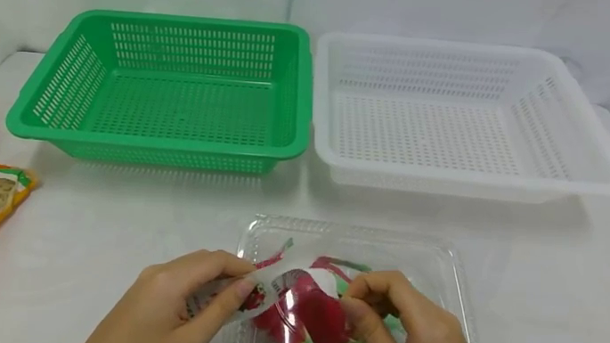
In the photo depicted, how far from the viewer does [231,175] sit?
54.5 cm

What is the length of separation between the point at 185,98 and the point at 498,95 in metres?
0.488

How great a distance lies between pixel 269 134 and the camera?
0.576 metres

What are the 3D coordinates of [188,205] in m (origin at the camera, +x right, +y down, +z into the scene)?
(-0.146, 0.048, 0.507)

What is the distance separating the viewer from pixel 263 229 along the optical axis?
1.359 ft

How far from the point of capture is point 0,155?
501mm

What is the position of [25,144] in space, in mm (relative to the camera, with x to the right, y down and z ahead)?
(-391, -39, 529)

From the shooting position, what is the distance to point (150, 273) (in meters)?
0.254

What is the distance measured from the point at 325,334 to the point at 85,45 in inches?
20.54

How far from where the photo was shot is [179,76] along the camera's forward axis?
2.048 feet

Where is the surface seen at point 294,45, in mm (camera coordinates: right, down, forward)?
(-15, -203, 574)

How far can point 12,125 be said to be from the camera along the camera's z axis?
1.390 ft

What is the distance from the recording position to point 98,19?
54.5cm

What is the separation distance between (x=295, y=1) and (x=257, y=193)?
306mm

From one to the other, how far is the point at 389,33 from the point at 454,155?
216 mm

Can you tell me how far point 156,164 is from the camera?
538 mm

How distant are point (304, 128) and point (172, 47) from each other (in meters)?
0.291
